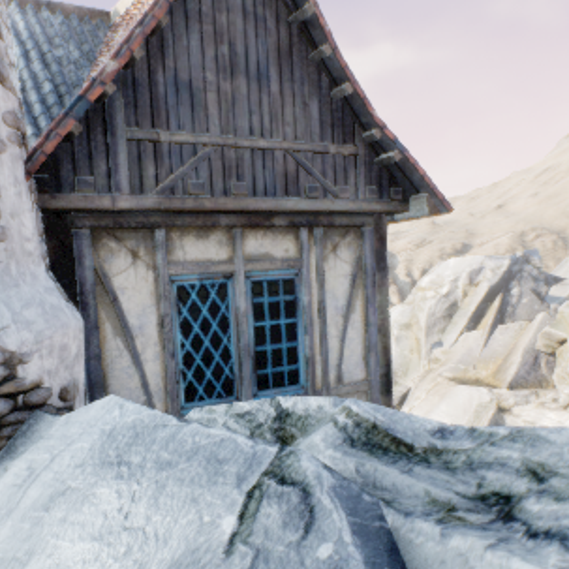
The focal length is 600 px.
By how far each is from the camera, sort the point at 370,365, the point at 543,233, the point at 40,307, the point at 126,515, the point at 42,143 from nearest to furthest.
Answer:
the point at 126,515, the point at 40,307, the point at 42,143, the point at 370,365, the point at 543,233

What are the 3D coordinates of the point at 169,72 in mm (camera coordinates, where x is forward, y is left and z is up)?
(5582, 1072, 1893)

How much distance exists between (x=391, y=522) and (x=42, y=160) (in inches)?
141

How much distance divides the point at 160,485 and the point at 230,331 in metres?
3.24

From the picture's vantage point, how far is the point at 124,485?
116 inches

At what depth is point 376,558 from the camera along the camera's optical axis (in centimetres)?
235

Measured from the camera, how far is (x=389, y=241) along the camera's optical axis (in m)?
67.7

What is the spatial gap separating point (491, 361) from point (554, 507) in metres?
30.2

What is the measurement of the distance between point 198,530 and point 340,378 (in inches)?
176

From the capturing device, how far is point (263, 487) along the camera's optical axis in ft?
8.70

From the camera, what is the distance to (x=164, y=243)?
18.4 feet

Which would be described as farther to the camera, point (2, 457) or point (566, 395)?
point (566, 395)

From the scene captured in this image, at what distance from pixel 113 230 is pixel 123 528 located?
126 inches

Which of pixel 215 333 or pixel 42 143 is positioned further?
pixel 215 333

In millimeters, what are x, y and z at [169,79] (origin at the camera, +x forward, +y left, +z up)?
(5578, 1072, 1827)

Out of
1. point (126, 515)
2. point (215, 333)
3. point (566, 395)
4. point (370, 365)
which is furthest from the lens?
point (566, 395)

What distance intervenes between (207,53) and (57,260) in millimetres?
2425

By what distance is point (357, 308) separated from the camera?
7.14m

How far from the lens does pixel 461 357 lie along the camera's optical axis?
32.1 m

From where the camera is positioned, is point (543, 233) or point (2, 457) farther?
point (543, 233)

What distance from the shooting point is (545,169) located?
247 feet

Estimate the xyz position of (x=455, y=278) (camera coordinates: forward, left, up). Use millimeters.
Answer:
(36224, -9364, 79)

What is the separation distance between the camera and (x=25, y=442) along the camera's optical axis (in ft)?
12.2
